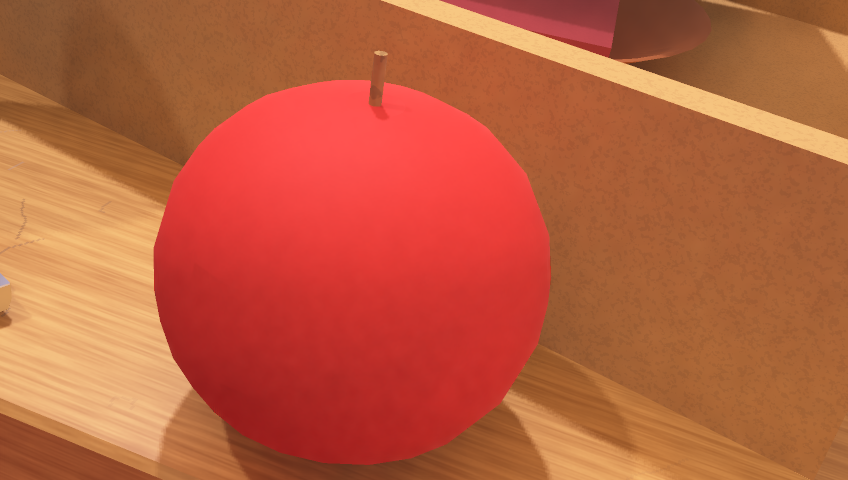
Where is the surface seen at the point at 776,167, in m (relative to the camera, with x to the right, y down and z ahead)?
(0.073, -0.015, 0.196)

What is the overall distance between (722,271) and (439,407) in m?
0.080

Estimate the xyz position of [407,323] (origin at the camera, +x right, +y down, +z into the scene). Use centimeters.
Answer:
(-0.3, 1.4, 16.0)

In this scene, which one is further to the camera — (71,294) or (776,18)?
(776,18)

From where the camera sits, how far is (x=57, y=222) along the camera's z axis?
26.6 centimetres

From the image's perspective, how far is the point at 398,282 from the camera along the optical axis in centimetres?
15.9

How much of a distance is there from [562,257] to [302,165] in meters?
0.091

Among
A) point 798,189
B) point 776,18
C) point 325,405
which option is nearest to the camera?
point 325,405

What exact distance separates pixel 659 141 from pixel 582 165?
2.0 centimetres

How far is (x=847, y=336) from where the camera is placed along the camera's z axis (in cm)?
20.1

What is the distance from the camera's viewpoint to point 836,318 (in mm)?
200

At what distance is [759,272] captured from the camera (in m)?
0.206

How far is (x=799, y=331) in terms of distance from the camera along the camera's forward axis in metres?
0.206

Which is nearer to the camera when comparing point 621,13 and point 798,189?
point 798,189

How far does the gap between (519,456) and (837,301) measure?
0.076m

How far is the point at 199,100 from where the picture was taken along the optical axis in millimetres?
289

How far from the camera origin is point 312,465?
7.89 inches

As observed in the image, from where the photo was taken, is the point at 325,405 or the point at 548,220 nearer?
the point at 325,405

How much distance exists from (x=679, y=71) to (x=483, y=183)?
300mm

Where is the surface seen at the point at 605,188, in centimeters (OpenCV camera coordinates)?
(4.3, -1.2, 22.0)

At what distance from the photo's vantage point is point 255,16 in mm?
263

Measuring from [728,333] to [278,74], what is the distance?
0.459 ft

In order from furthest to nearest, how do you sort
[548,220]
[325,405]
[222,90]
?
1. [222,90]
2. [548,220]
3. [325,405]
